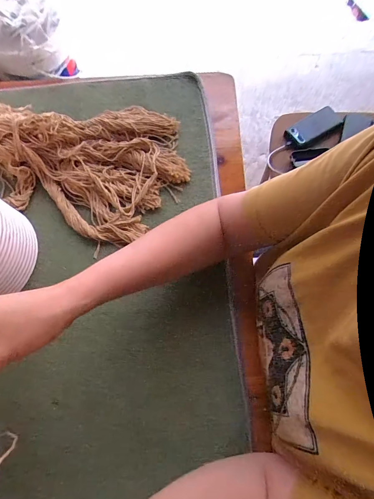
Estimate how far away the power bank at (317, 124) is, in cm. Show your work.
Edge pixels: (289, 143), (338, 113)
True size: about 16.0 cm
Apparent size = sqrt((338 - 289)^2 + (143 - 113)^2) = 57 px
Focal length: about 300 px
Depth = focal length * true size / apparent size = 300 * 16.0 / 57 = 84.2 cm
